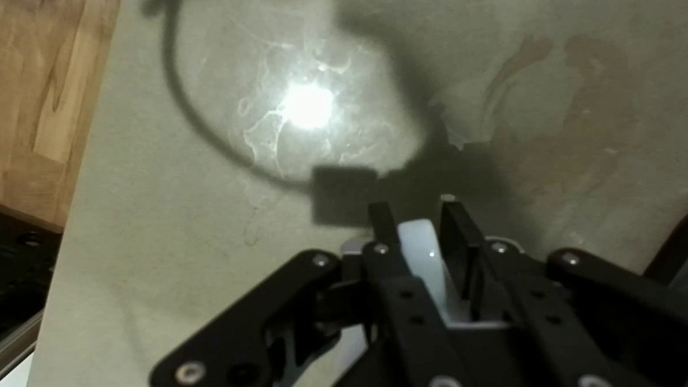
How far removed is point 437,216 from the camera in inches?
7.67

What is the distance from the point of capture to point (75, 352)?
23.0 cm

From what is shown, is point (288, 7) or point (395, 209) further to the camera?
point (395, 209)

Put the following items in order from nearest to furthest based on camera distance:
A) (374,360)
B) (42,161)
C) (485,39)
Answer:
1. (374,360)
2. (485,39)
3. (42,161)

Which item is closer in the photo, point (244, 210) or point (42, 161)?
point (244, 210)

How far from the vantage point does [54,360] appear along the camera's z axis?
23.3 cm

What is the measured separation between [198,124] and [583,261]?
157mm

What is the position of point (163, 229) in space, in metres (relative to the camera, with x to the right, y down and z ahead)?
(-0.087, 0.017, 0.205)

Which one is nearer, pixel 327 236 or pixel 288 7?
pixel 288 7

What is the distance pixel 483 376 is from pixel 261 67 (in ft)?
0.479

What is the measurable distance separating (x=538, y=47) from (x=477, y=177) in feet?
0.189

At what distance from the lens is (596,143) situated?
0.594 ft

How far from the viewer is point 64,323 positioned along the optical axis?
22.5cm

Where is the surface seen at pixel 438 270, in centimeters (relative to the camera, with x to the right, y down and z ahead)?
(3.1, 2.5, 13.8)

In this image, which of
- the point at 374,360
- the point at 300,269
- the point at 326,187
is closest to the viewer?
the point at 374,360

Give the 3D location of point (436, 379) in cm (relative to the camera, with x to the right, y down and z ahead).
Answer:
(1.6, 3.1, 7.2)

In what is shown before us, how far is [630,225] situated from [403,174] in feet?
0.342

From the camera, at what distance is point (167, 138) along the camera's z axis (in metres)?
0.192

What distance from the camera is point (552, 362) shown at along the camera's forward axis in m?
0.076

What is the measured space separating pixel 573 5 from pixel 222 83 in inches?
5.71

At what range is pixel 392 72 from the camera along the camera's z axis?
6.98 inches

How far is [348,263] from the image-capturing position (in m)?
0.127

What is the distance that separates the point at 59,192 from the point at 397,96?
1316 millimetres
